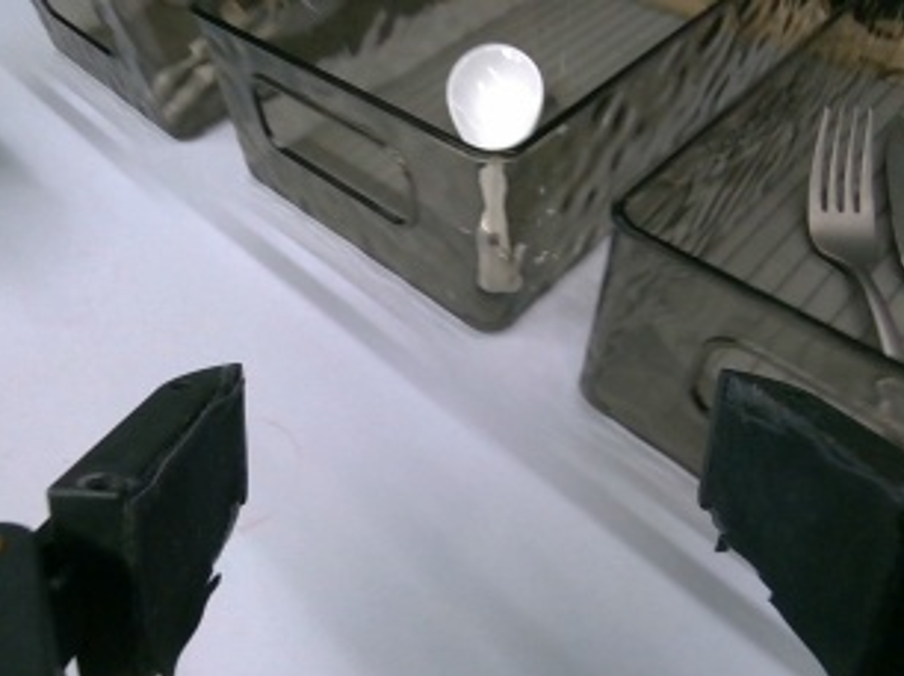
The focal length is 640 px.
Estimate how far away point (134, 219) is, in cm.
28.5
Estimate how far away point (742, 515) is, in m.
0.09
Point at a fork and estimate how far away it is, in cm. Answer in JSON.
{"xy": [846, 243], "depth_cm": 23.6}
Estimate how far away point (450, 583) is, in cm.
17.8
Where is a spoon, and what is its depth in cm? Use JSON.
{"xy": [494, 90], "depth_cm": 28.6}
